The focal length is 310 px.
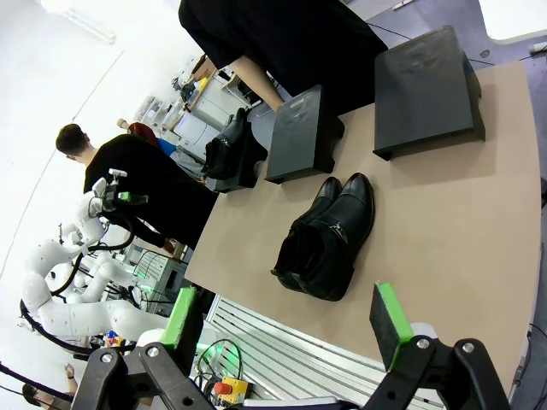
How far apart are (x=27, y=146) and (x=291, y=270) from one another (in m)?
5.31

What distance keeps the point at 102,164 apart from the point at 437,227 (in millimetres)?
1430

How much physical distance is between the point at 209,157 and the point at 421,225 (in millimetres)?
819

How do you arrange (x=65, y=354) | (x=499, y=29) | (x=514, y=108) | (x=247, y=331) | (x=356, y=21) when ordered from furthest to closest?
(x=65, y=354) > (x=247, y=331) > (x=356, y=21) > (x=499, y=29) > (x=514, y=108)

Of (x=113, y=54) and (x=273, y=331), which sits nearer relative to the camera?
(x=273, y=331)

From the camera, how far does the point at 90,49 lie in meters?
4.06

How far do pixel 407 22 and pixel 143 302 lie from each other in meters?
3.20

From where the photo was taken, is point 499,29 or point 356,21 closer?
point 499,29

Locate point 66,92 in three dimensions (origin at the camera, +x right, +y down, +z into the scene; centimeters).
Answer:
(-345.7, -197.1, 406.2)

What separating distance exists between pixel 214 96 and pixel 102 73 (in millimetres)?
2324

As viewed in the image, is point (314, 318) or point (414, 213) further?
point (314, 318)

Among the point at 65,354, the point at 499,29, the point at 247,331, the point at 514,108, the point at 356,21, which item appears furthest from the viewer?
the point at 65,354

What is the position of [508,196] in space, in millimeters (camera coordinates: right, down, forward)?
(358, -23, 377)

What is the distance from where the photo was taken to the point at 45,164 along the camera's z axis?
4.04 meters

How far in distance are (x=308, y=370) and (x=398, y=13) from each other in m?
3.17

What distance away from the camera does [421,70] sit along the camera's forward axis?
1.666ft

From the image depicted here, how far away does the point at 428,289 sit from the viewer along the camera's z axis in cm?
43.0

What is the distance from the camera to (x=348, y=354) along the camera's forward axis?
0.64 metres

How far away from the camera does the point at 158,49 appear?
14.001 ft

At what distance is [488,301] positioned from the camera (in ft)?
1.12

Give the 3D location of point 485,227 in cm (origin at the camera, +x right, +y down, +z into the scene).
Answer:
(32.0, 2.5, 39.3)

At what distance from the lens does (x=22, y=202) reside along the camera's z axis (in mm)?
3796

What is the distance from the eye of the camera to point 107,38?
4.05 m
